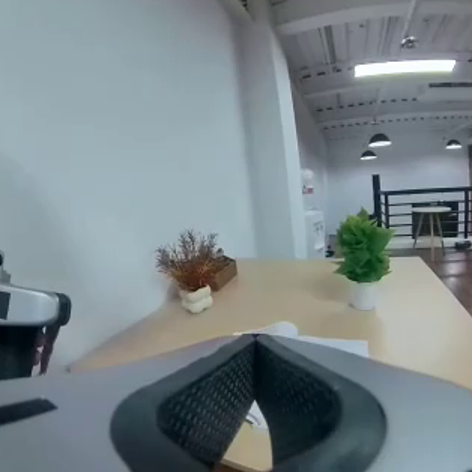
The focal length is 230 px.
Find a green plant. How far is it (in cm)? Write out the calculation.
Pixel: (361, 241)
Endpoints: (337, 245), (385, 245)
Apparent size = 385 − 337 = 48 px
Actual size ≈ 13.1 cm
Depth = focal length × actual size / apparent size = 230 × 13.1 / 48 = 62.8 cm
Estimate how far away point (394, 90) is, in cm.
379.9
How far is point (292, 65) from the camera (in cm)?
322.2
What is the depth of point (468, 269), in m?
2.460
